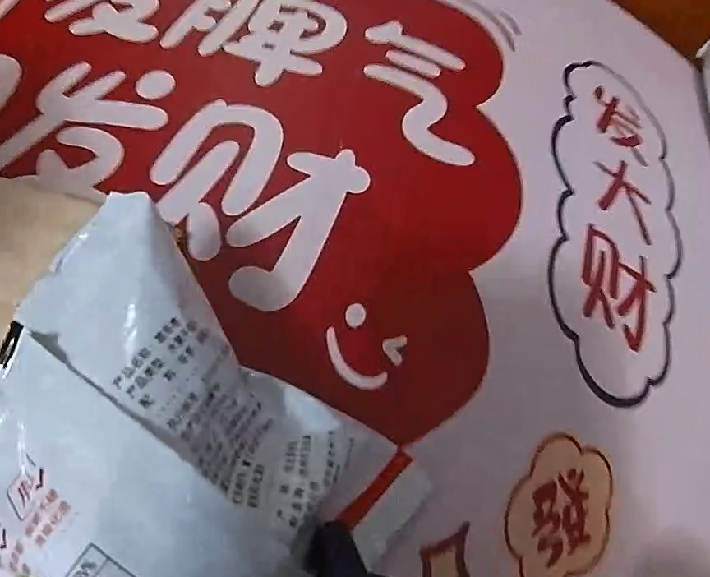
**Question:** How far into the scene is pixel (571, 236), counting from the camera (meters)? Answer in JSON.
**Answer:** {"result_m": 0.204}

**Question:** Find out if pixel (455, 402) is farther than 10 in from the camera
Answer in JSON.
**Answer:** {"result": false}

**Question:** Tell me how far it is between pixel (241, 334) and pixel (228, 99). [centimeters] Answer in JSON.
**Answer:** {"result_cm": 10.0}

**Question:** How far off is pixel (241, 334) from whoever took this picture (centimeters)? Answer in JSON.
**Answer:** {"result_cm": 15.1}

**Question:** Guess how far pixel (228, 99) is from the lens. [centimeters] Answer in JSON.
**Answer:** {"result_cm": 18.8}

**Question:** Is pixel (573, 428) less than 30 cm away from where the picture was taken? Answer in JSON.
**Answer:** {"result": true}

